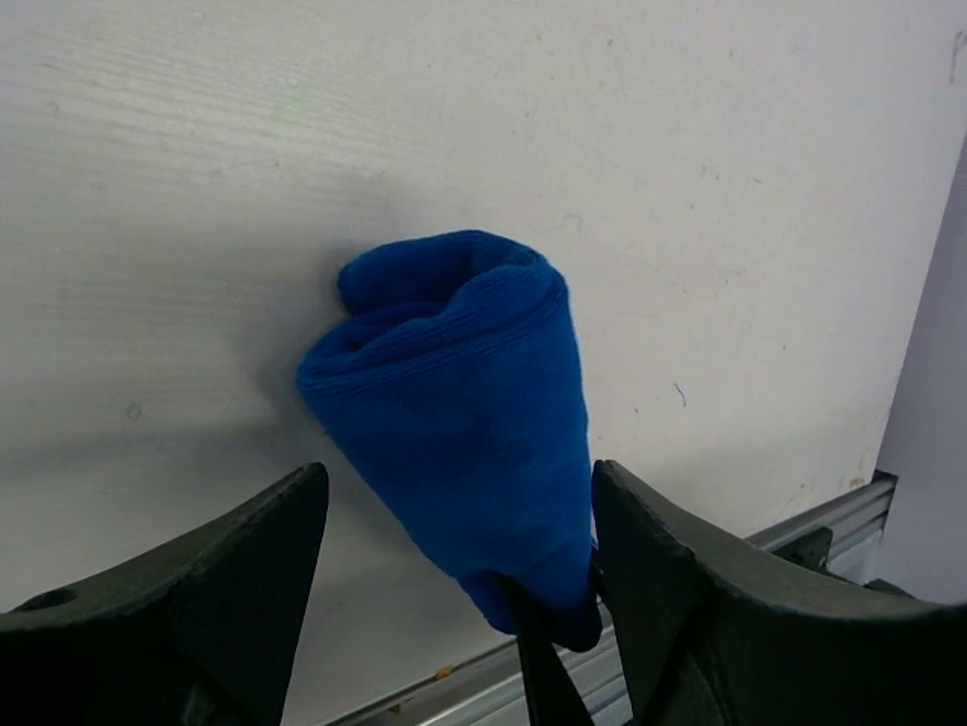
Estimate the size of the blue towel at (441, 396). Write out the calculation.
Real size ≈ 12.8 cm
Opposite edges: (419, 240), (469, 593)
Size in pixels = √((469 - 419)² + (593 - 240)²) = 357 px
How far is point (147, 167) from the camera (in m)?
0.167
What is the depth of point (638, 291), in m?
0.321
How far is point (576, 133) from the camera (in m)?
0.266
